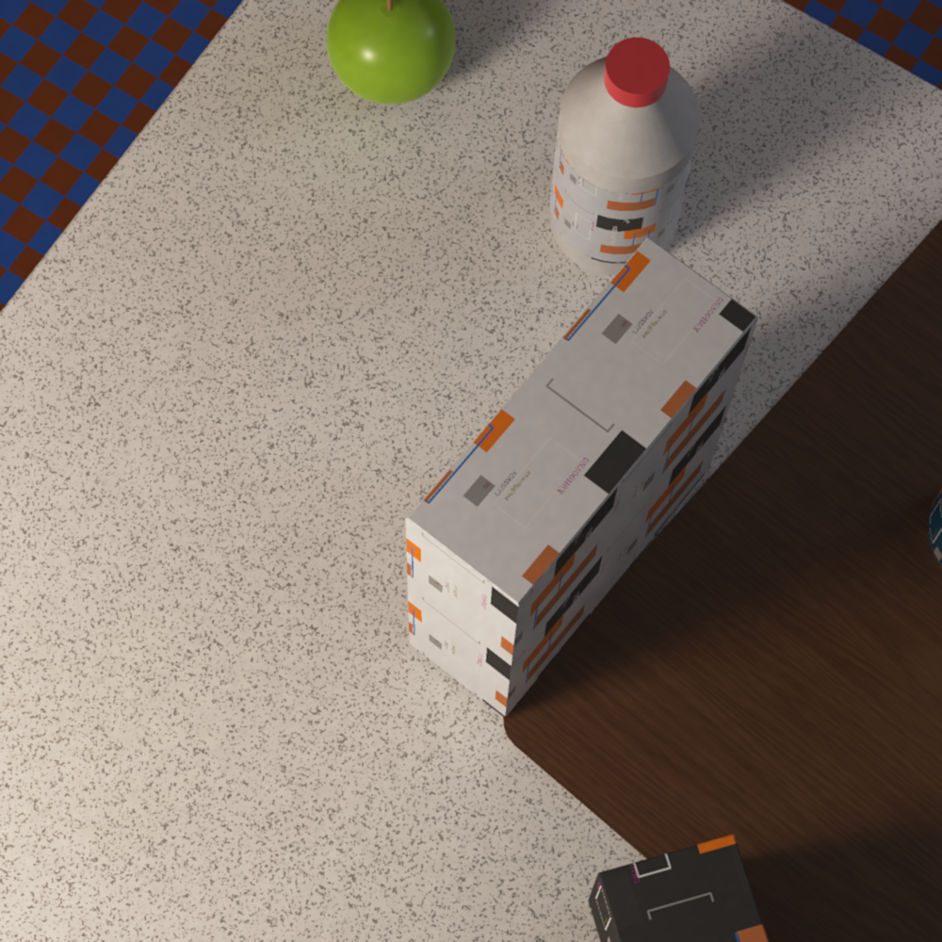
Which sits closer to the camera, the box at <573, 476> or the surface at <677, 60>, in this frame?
Should be the box at <573, 476>.

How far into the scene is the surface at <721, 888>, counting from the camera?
The surface at <721, 888> sits about 108.6 centimetres away.

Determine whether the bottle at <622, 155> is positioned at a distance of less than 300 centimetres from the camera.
Yes.

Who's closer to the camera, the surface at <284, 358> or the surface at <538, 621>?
Closer: the surface at <538, 621>

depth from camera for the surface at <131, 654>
I'd say 119.8 centimetres.

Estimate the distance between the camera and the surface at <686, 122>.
Depth: 116.4 centimetres.

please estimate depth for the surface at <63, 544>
121.6 centimetres, roughly.

